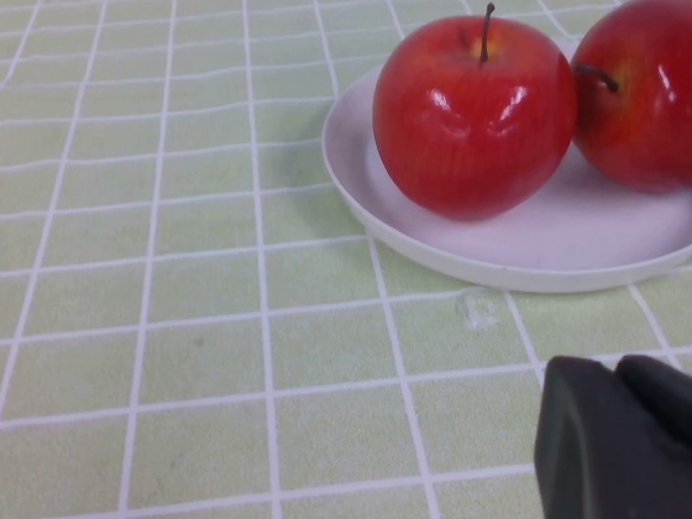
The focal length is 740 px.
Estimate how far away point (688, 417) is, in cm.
9.0
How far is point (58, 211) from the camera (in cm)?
34.9
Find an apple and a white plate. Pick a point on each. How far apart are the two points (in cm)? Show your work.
Apple: at (475, 99), depth ≈ 27.6 cm
White plate: at (587, 232), depth ≈ 31.2 cm
Gap across the image ≈ 7.3 cm
Depth gap = 31.2 - 27.6 = 3.6 cm
Total distance = √(gap across the image² + depth gap²) = √(7.3² + 3.6²) = 8.1 cm
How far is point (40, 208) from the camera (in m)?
0.352
